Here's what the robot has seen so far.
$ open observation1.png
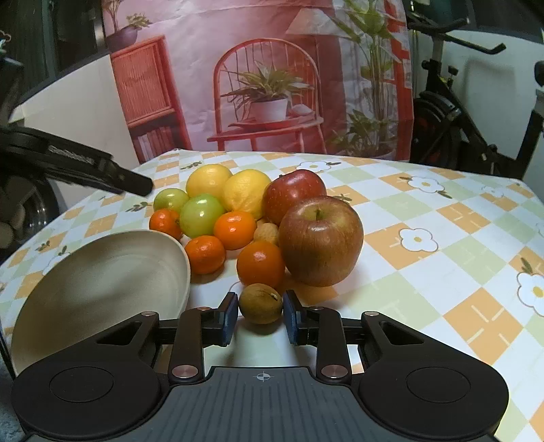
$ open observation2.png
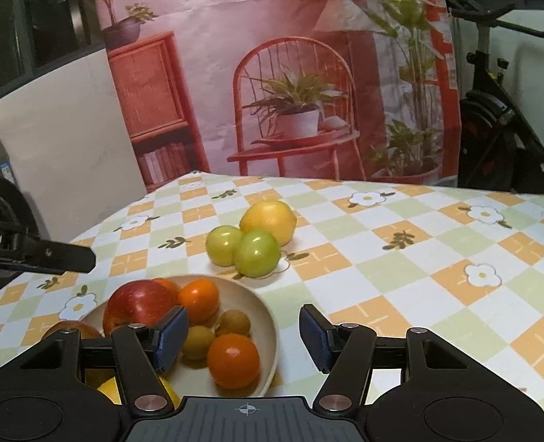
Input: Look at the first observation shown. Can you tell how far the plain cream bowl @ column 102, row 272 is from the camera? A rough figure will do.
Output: Estimated at 232 mm.
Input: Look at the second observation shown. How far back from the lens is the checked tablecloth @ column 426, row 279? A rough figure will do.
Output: Roughly 269 mm.
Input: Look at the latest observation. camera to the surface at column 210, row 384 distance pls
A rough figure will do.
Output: About 200 mm.
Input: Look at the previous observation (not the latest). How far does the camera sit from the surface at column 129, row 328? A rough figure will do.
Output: It's 78 mm away.
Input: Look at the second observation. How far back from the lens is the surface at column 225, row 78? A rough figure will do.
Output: Maybe 866 mm.
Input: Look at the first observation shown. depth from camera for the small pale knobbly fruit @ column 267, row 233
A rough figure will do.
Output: Around 217 mm.
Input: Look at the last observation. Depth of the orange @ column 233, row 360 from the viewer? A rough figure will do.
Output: I'd estimate 187 mm.
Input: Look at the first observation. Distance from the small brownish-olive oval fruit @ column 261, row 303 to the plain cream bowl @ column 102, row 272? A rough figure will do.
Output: roughly 195 mm
